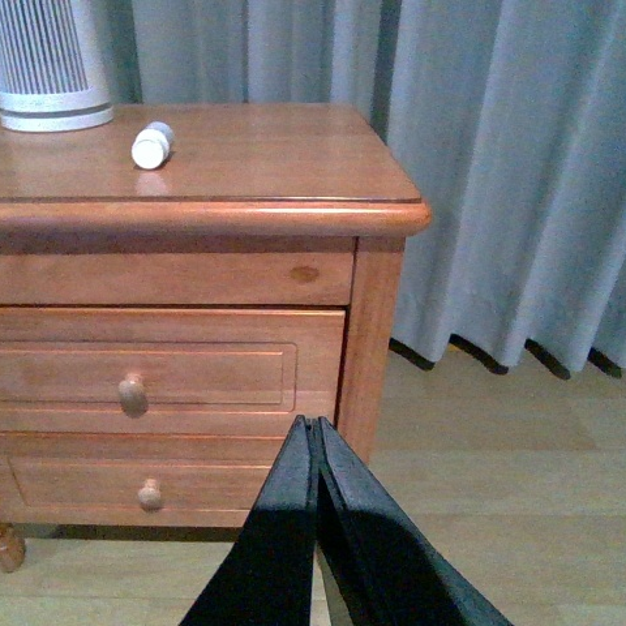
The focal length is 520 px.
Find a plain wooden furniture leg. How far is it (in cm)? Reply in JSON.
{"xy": [378, 257], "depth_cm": 41.5}
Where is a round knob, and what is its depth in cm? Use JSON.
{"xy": [132, 391], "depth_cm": 49.1}
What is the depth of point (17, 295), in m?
0.45
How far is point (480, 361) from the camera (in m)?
1.02
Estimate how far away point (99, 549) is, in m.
0.69
